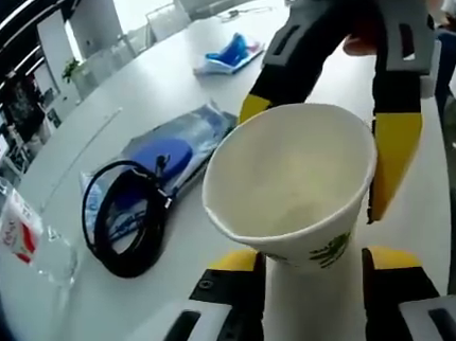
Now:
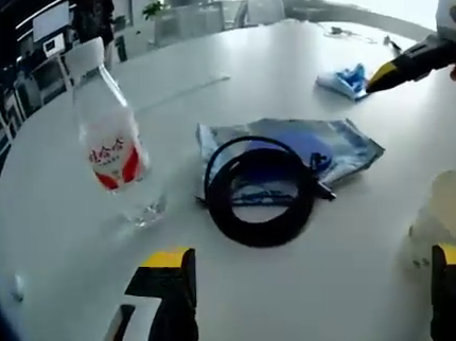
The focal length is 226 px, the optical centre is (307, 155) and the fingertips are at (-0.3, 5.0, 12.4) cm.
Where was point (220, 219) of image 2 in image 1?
[105, 258]
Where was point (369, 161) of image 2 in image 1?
[223, 138]
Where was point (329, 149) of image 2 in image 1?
[186, 143]
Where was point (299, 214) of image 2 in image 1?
[155, 230]
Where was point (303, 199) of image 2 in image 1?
[152, 213]
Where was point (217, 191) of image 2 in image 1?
[100, 231]
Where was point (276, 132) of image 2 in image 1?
[139, 149]
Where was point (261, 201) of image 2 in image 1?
[128, 228]
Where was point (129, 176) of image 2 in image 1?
[31, 247]
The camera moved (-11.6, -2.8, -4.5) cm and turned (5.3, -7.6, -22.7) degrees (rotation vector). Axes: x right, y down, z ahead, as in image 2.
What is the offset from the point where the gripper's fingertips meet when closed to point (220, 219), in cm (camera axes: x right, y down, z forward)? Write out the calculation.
In image 1: (105, 258)
Lens distortion: too large to triangulate
Depth by eye: about 19.1 cm
Right of the camera: about -8.0 cm
Down from the camera: about 5.9 cm
From the fingertips = (right, down, depth) - fingertips = (-8.0, 5.9, 19.1) - (-0.3, 5.0, 12.4) = (-7.7, 0.9, 6.7) cm
Would closing now pinch that exact spot? no
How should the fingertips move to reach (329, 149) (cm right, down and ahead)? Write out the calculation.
In image 1: (186, 143)
Lens distortion: too large to triangulate
Depth by eye: about 28.1 cm
Right of the camera = (x - centre x) * depth / focal length = (329 - 307) * 28.1 / 226 = 2.7 cm
Down from the camera = (y - centre y) * depth / focal length = (149 - 155) * 28.1 / 226 = -0.7 cm
From the fingertips = (right, down, depth) - fingertips = (2.7, -0.7, 28.1) - (-0.3, 5.0, 12.4) = (3.0, -5.7, 15.7) cm
Would closing now pinch that exact spot? no
